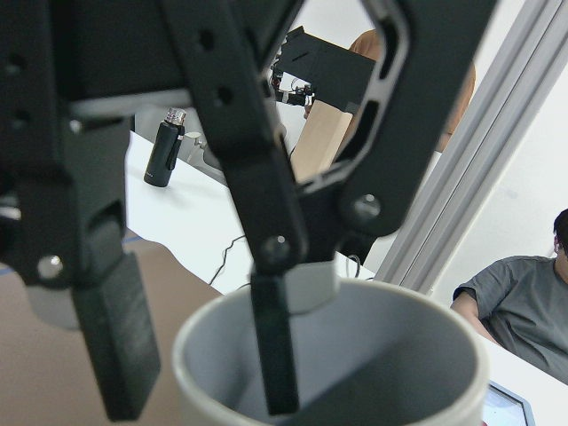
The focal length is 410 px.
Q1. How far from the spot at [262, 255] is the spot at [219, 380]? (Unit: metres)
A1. approx. 0.065 m

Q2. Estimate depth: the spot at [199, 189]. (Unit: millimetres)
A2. approx. 1299 mm

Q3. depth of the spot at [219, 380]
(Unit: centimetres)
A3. approx. 13.5 cm

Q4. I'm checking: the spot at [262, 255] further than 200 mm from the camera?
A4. no

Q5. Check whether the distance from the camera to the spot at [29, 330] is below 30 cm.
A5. no

